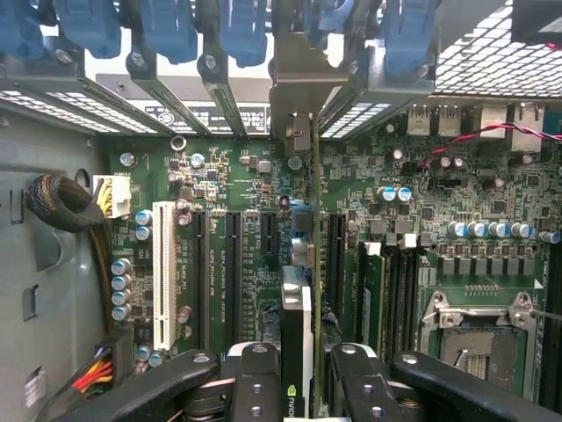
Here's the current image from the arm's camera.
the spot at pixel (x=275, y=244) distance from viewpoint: 206mm
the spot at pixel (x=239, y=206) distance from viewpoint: 210mm
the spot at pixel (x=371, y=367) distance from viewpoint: 98mm
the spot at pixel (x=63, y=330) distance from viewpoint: 174mm
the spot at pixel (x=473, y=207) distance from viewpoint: 215mm
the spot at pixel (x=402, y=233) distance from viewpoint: 206mm
